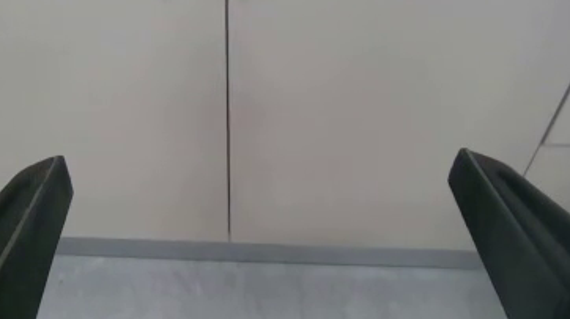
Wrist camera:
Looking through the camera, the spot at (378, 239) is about 0.83 m away.
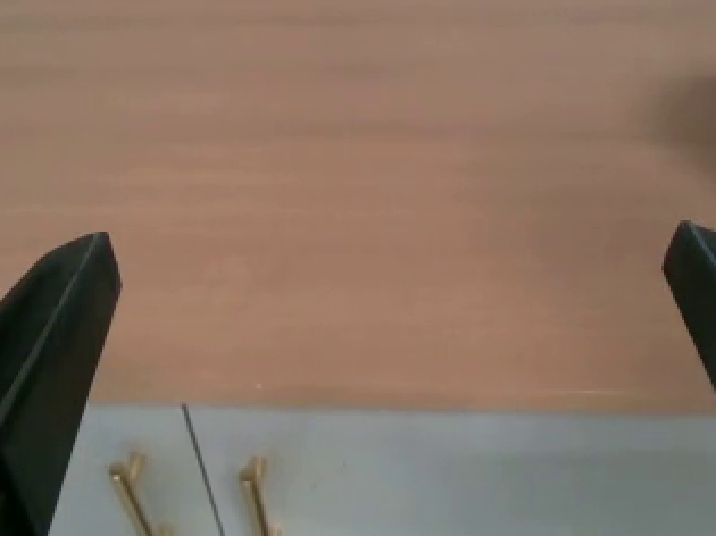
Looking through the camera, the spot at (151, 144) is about 0.57 m away.
